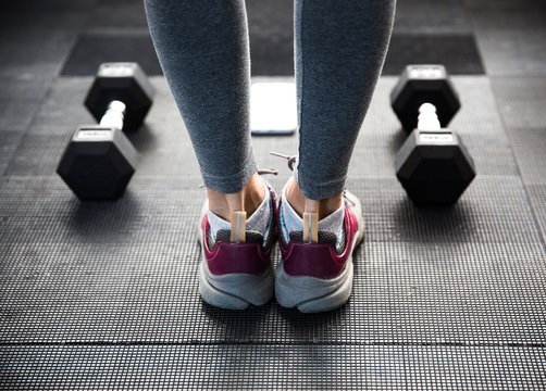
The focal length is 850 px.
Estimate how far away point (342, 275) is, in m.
1.039
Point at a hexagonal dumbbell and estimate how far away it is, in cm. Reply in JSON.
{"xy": [430, 137], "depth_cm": 116.2}
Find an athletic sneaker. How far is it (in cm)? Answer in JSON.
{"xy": [237, 256], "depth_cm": 100.3}
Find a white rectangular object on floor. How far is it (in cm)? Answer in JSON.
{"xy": [273, 108], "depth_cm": 135.9}
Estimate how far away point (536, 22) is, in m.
1.562
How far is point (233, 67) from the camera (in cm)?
84.7
